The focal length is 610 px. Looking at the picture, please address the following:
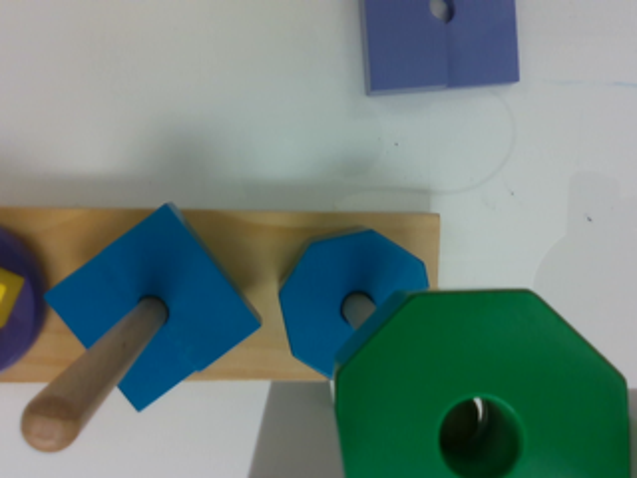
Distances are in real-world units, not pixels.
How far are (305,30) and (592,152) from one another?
0.549 ft

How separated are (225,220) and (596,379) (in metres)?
0.220

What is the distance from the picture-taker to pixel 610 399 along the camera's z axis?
4.35 inches

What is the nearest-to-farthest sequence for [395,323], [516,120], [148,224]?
[395,323] → [148,224] → [516,120]

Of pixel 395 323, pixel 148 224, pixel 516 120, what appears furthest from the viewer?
pixel 516 120

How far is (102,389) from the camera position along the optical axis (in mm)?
166

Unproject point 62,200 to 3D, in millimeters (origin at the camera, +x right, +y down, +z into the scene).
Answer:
(-133, -19, 318)

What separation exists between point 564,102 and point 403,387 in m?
0.268

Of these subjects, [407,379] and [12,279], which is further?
[12,279]

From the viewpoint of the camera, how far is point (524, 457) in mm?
111

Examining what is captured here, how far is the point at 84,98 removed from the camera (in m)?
0.314

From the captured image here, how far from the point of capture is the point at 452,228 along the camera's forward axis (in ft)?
1.091

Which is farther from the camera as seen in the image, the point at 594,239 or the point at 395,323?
the point at 594,239

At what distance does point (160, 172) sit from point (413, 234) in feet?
0.444

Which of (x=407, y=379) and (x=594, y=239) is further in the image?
(x=594, y=239)

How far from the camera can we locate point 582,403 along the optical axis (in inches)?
4.35

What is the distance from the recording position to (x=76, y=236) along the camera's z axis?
0.300 meters

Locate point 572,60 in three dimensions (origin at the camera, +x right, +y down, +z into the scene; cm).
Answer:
(13.4, -9.4, 32.9)

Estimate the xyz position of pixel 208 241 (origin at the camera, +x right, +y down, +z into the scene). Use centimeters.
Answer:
(-5.6, 0.2, 30.5)

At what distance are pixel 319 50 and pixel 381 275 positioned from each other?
0.409 feet

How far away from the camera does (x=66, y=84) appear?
0.313 m

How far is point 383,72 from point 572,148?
0.373ft

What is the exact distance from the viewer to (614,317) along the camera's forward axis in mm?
342
